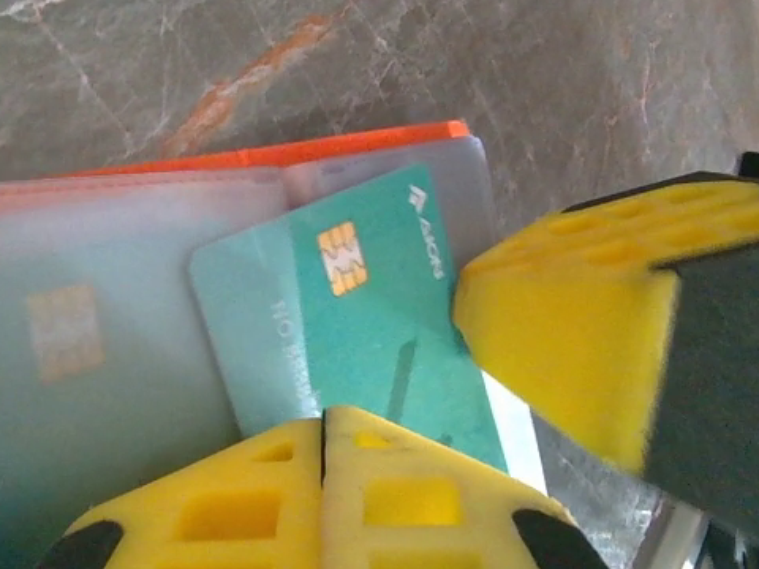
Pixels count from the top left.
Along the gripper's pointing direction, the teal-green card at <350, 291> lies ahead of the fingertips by 2.0 cm.
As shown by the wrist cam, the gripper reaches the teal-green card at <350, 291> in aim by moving up.
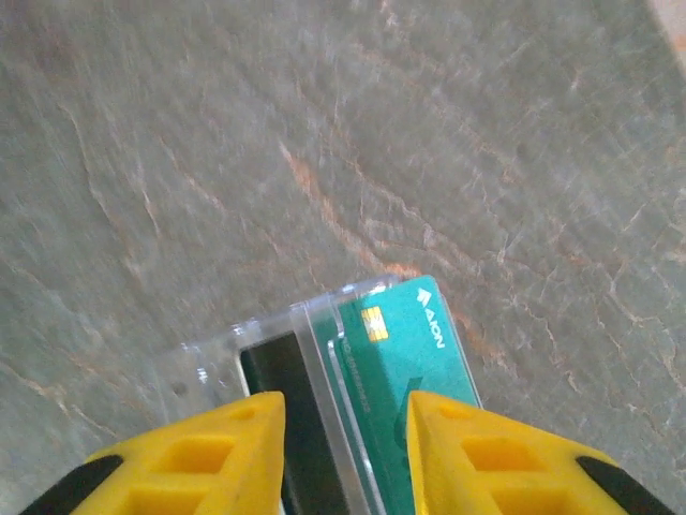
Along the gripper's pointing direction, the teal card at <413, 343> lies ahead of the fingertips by 3.7 cm.
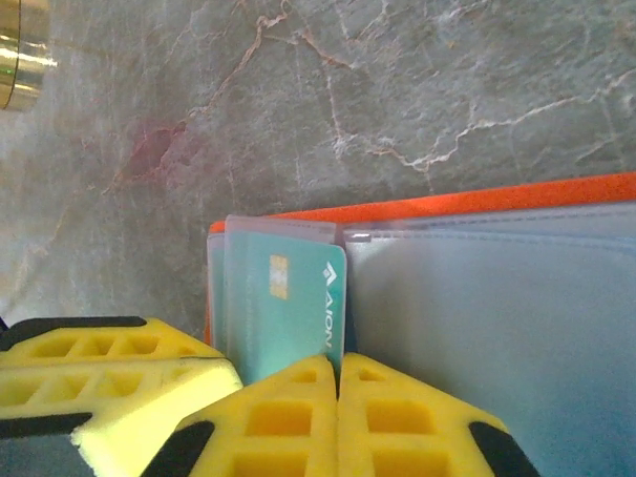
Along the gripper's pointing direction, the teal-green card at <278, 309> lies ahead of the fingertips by 1.7 cm.
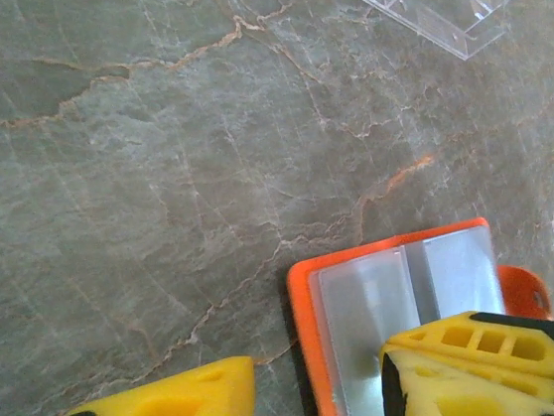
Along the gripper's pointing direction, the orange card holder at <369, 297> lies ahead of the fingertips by 6.5 cm.
